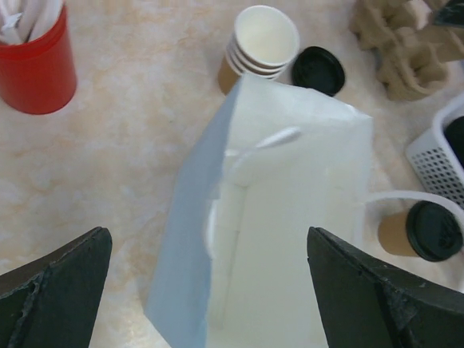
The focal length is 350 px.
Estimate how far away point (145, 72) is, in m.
0.527
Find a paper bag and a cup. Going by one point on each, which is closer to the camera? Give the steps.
Paper bag: pixel (273, 175), depth ≈ 43.4 cm
Cup: pixel (419, 231), depth ≈ 48.0 cm
Depths: 43.4 < 48.0
Answer: paper bag
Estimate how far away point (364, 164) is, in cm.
27.3
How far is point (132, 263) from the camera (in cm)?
46.3
